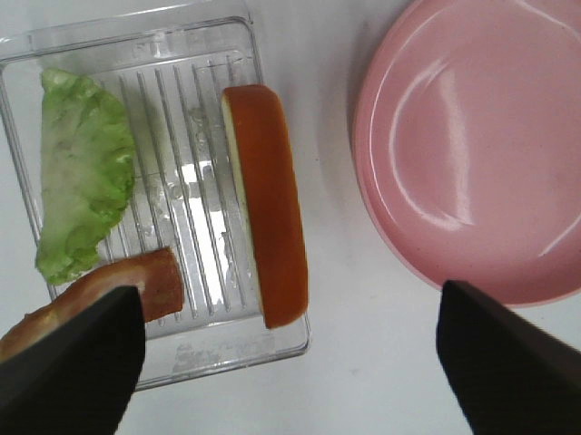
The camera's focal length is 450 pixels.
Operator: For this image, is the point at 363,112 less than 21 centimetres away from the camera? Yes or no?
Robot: No.
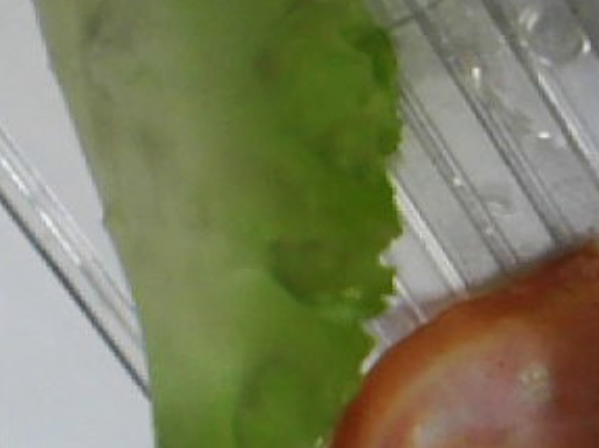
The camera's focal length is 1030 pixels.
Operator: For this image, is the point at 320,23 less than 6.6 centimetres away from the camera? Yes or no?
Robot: No.
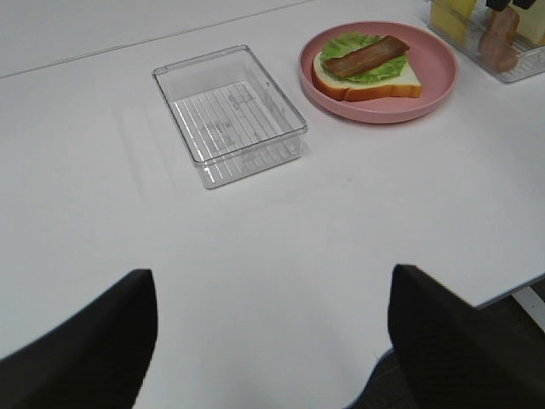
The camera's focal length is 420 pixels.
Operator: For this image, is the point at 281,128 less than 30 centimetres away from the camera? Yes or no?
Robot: No.
